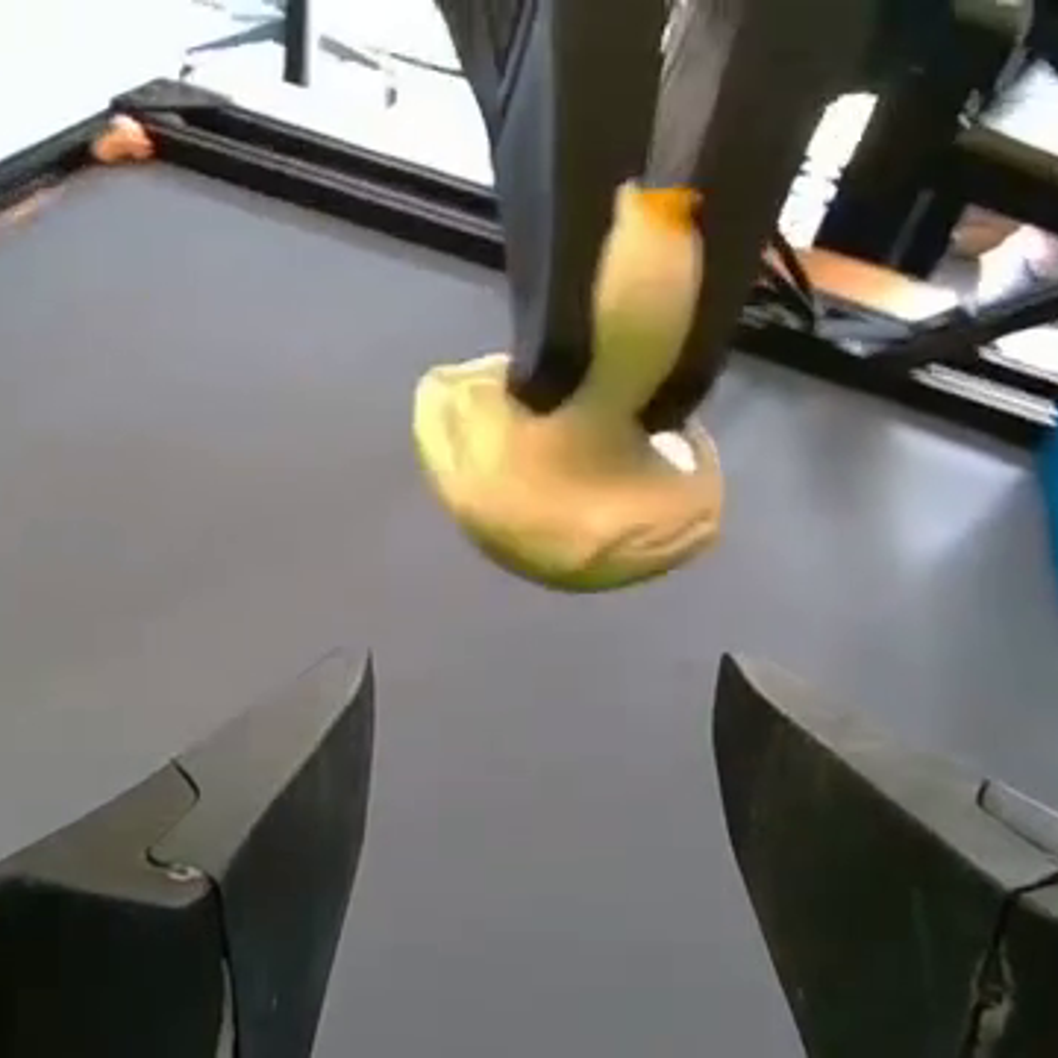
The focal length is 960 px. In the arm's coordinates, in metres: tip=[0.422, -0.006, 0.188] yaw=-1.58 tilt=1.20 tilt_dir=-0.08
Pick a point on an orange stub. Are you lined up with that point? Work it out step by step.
Orange stub: pixel (668, 207)
Where the gripper would land if it went straight down: (534, 704)
Offset right in the picture ≈ 0.000 m
Offset up in the picture ≈ 0.009 m
Picture right, in the arm's axes = (cos(yaw), sin(yaw)) = (cos(-1.58), sin(-1.58)) = (-0.009, -1.000)
Picture up, in the arm's axes = (-sin(yaw), cos(yaw)) = (1.000, -0.009)
Move = offset right × picture right + offset up × picture up = 0.000 × (-0.009, -1.000) + 0.009 × (1.000, -0.009) = (0.009, 0.000) m
Goal = tip + move = (0.422, -0.006) + (0.009, 0.000) = (0.431, -0.006) m
Distance to move = √(0.009² + 0.000²) = 0.009 m
Lined up (within 0.02 m)? 0.009 < 0.02, so yes
